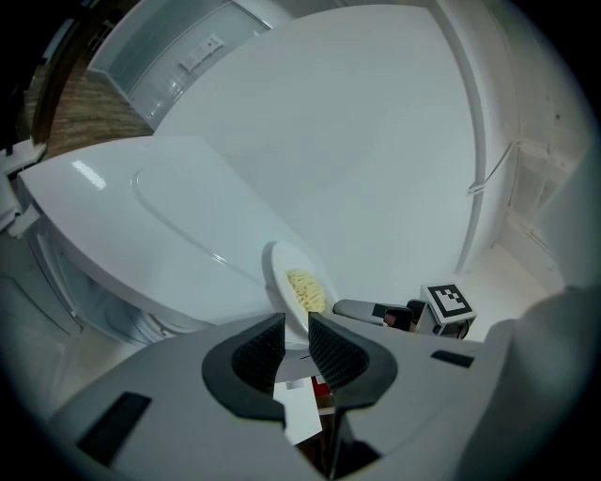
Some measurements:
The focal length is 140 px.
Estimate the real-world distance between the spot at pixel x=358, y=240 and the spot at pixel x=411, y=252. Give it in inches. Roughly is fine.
14
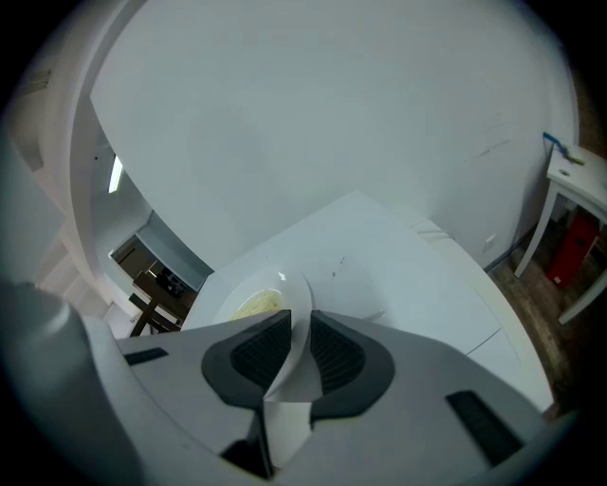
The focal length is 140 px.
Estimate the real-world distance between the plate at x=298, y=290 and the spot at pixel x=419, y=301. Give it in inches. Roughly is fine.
4
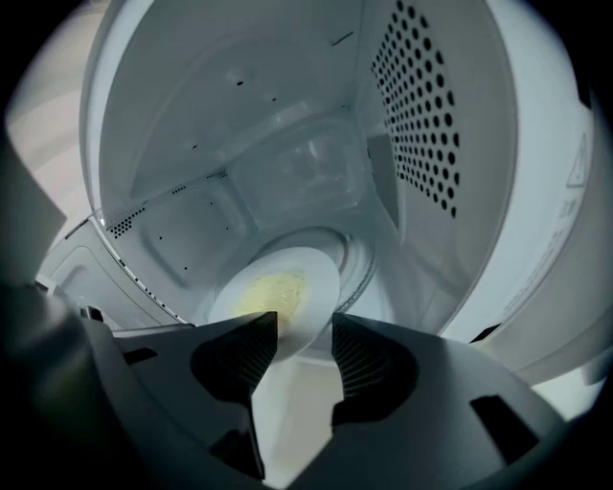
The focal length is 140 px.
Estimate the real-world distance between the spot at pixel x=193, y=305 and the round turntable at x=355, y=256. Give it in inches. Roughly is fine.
10
